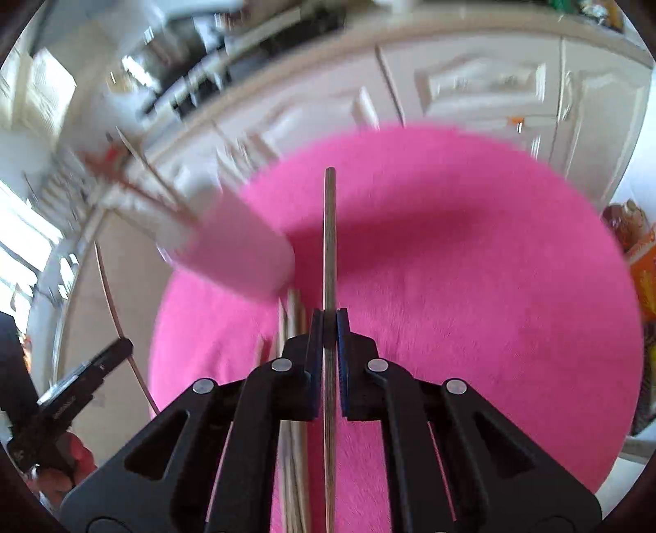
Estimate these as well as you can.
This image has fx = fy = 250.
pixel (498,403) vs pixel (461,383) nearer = Pixel (461,383)
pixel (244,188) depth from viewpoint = 36.5 cm
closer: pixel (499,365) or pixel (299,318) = Pixel (499,365)
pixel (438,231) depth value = 19.9 cm
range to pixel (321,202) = 27.5 cm
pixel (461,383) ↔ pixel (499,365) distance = 10.9 cm
